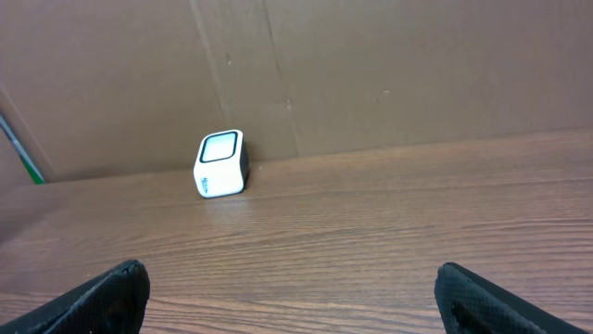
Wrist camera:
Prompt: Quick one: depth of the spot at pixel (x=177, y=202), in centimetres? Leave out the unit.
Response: 58.2

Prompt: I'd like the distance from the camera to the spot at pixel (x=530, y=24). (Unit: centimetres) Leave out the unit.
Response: 46.9

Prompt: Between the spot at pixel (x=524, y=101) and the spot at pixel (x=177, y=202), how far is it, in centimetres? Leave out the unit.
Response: 65.8

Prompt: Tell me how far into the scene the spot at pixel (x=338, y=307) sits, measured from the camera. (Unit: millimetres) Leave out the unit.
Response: 296

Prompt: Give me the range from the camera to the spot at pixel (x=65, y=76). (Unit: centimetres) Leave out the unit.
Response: 71.8

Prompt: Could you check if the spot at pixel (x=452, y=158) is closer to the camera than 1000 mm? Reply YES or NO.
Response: YES

